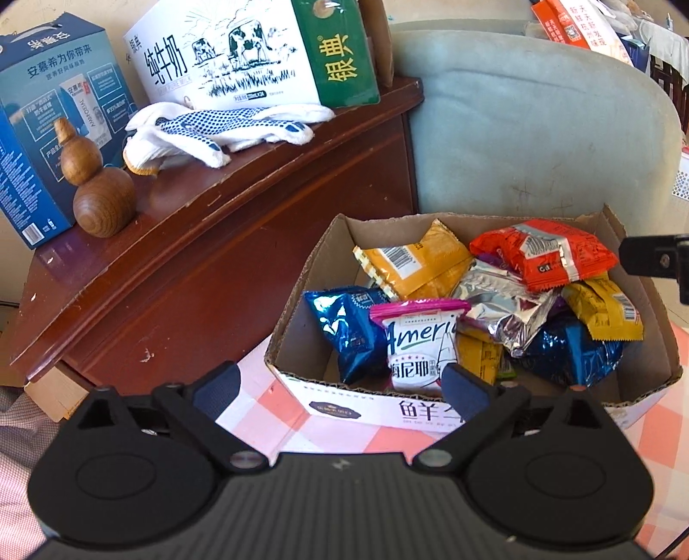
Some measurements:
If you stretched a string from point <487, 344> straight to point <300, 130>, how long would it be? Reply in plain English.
The distance from point <487, 344> to point <300, 130> is 8.3 inches.
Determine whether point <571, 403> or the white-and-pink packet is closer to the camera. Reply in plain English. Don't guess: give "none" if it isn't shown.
Looking at point <571, 403> and the white-and-pink packet, the camera sits closer to point <571, 403>.
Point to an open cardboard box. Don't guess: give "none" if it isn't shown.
<302, 388>
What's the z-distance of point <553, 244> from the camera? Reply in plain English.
Along the camera's viewing axis, point <553, 244> is 7.5 inches out.
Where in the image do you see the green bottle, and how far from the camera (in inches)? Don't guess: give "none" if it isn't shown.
none
